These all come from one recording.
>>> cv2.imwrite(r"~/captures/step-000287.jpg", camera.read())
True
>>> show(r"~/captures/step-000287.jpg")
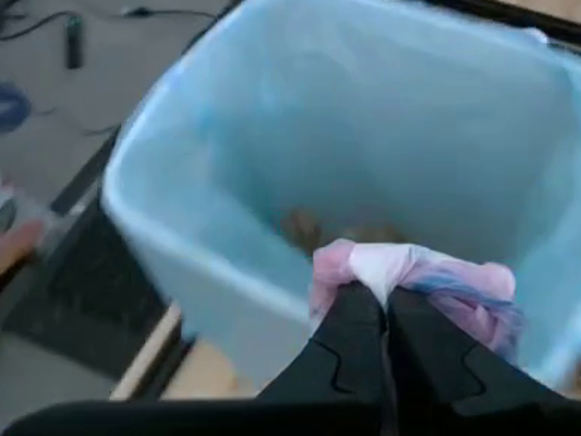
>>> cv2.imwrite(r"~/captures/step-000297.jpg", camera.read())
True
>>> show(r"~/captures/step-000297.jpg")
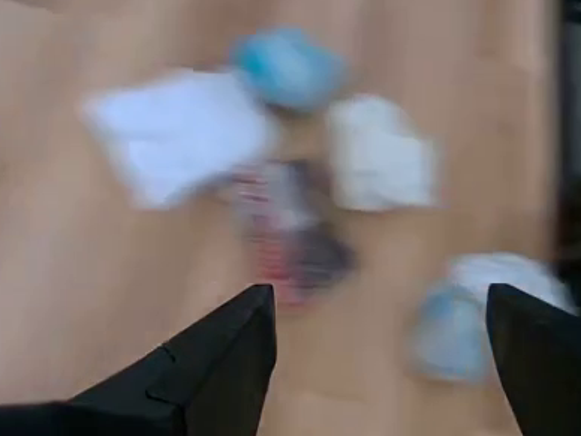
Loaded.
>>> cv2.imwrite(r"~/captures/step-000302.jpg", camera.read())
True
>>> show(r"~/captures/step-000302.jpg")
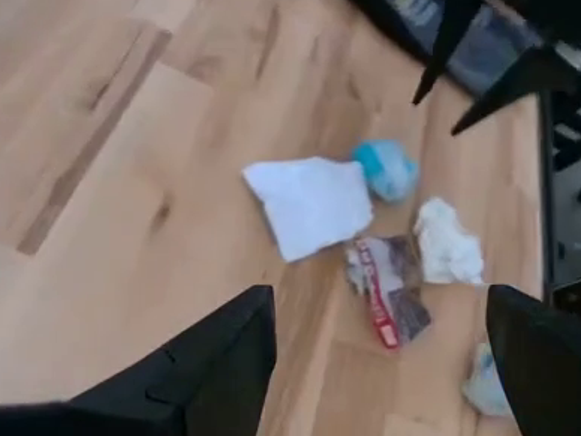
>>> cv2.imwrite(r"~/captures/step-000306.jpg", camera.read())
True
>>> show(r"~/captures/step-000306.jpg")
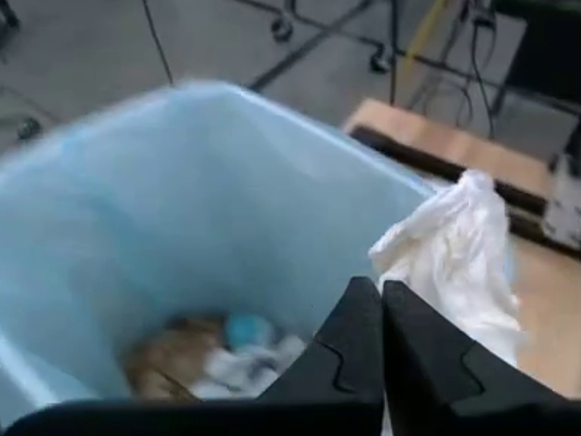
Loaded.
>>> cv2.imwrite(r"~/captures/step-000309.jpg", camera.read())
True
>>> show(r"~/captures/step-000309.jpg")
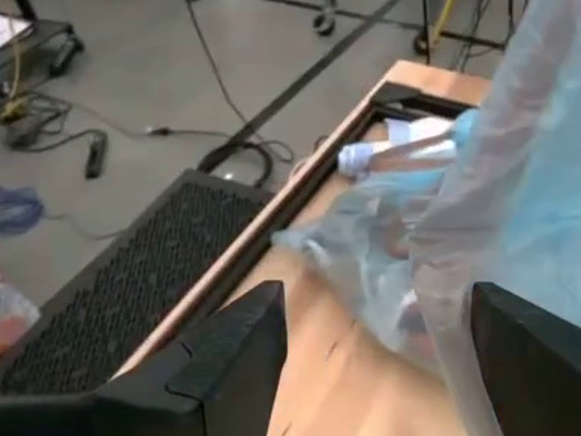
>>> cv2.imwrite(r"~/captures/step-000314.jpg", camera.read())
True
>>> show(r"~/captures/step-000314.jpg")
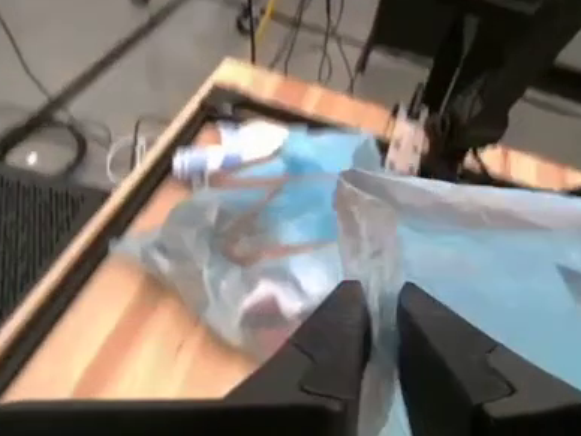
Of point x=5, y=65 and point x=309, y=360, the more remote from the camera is point x=5, y=65.
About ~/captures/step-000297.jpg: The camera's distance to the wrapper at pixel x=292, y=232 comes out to 0.25 meters.
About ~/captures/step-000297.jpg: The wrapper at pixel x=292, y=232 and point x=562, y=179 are 0.18 meters apart.
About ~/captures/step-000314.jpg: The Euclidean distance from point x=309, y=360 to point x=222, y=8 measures 3.02 meters.
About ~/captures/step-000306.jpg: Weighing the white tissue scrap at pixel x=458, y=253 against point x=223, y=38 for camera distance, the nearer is the white tissue scrap at pixel x=458, y=253.
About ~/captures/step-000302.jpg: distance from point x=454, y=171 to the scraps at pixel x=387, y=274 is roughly 0.15 meters
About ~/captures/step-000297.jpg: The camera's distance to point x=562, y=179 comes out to 0.29 meters.
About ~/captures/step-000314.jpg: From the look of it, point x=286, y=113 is 0.80 meters from the camera.
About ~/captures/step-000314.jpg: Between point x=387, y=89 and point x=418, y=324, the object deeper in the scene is point x=387, y=89.
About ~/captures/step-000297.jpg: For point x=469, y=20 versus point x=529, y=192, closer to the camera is point x=529, y=192.
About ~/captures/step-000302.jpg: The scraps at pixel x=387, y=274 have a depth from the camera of 0.34 meters.
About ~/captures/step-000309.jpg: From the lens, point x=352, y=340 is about 0.47 meters away.
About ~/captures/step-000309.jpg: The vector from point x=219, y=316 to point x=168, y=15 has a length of 3.50 meters.
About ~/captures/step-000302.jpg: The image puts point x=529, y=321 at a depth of 0.08 meters.
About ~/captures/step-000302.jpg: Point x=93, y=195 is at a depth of 0.30 meters.
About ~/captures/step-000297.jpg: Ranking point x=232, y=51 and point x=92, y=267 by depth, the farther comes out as point x=232, y=51.
